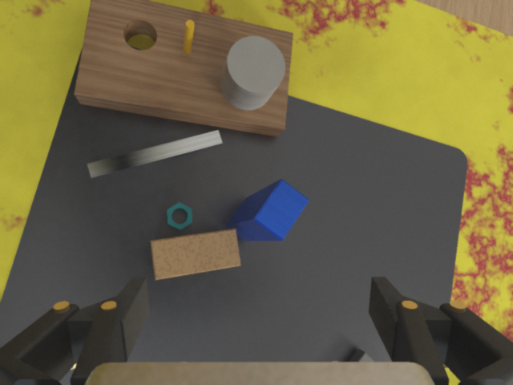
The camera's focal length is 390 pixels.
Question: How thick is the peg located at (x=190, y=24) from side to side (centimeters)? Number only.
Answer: 0.5

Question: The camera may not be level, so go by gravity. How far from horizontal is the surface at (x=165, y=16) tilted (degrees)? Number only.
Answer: 0

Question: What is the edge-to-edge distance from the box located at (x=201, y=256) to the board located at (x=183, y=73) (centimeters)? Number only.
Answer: 7.4

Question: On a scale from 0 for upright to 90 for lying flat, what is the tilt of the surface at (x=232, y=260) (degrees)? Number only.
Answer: 90

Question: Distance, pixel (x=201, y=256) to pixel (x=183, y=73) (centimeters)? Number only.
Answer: 12.6

